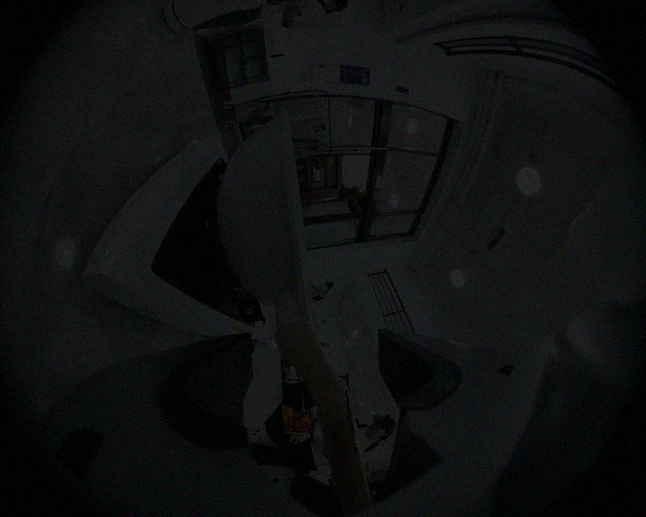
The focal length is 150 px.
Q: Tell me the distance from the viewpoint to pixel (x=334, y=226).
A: 10.9 feet
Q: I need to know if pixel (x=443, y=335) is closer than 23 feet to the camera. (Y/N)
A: Y
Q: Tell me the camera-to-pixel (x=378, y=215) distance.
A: 10.6 feet
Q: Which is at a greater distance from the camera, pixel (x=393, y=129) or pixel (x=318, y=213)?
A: pixel (x=318, y=213)
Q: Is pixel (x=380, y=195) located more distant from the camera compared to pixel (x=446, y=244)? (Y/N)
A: N
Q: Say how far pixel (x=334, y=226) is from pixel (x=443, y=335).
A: 13.2 feet
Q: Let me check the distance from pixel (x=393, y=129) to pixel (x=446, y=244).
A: 10.4 feet
